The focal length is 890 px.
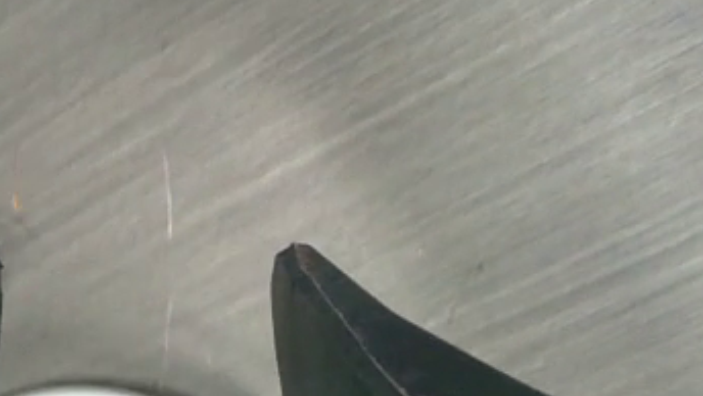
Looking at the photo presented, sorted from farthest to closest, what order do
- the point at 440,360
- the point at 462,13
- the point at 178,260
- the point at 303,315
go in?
1. the point at 178,260
2. the point at 462,13
3. the point at 303,315
4. the point at 440,360

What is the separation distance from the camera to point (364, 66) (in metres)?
0.279

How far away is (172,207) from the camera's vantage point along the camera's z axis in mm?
293

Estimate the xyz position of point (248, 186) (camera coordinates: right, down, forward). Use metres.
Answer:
(-0.034, -0.004, 0.292)

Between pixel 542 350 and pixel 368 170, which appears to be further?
pixel 542 350

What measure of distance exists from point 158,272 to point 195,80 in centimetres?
7.0

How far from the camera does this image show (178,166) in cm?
28.8

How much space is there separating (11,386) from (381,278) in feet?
0.467

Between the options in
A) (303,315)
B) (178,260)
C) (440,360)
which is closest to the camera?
(440,360)

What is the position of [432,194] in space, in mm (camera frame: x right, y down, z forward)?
(24, -1, 296)

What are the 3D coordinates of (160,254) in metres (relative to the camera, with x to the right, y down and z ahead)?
(-0.065, 0.020, 0.299)

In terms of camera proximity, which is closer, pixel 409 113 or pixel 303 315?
pixel 303 315

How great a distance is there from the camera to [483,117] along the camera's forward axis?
0.287 metres

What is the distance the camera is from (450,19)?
276 mm

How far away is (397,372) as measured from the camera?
0.303 ft

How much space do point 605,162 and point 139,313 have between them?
0.523ft

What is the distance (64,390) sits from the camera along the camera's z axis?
307 millimetres

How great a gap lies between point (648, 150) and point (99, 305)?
185 mm

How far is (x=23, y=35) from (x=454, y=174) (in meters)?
0.145

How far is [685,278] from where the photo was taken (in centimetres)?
30.9

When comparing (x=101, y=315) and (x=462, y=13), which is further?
(x=101, y=315)

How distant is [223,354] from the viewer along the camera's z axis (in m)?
0.314

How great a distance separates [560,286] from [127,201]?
144mm
